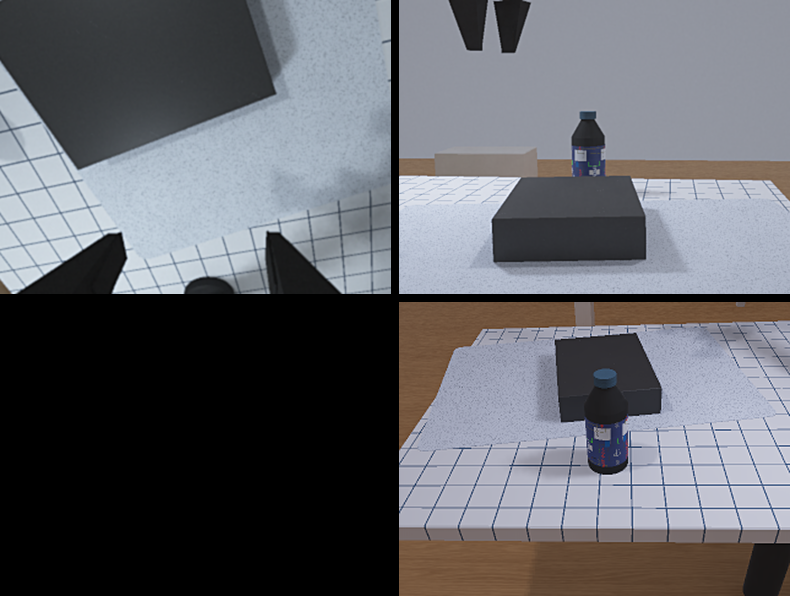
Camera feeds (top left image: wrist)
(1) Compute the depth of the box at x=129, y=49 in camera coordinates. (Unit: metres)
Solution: 0.298 m.
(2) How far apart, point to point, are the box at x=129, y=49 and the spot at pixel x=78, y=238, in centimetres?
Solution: 32.1 cm.
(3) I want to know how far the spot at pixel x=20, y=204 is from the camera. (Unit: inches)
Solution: 18.2 in.
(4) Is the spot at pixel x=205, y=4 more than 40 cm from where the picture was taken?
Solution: No.
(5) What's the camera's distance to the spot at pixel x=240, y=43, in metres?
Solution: 0.281 m.
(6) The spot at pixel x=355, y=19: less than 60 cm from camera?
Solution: Yes.
